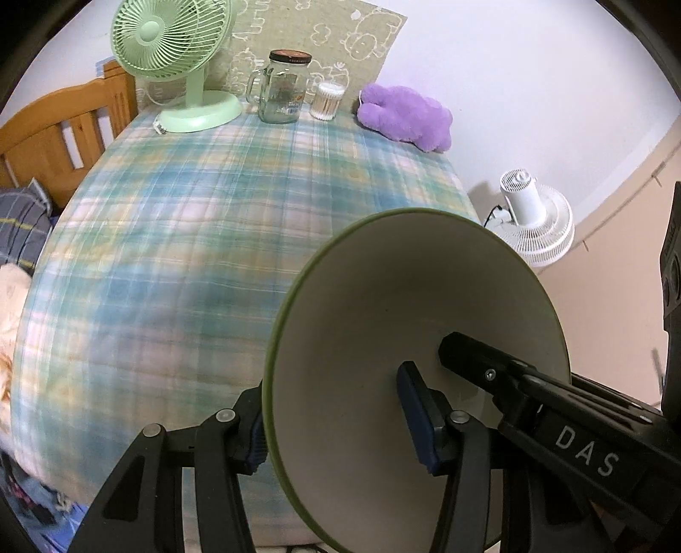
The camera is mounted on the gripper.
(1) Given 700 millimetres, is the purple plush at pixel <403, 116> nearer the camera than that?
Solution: Yes.
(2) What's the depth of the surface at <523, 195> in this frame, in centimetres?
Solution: 50.6
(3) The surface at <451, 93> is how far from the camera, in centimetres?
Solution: 43.8
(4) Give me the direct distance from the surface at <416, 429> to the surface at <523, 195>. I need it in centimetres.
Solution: 67.2
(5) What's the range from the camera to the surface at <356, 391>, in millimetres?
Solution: 113
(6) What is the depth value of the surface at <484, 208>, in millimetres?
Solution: 792
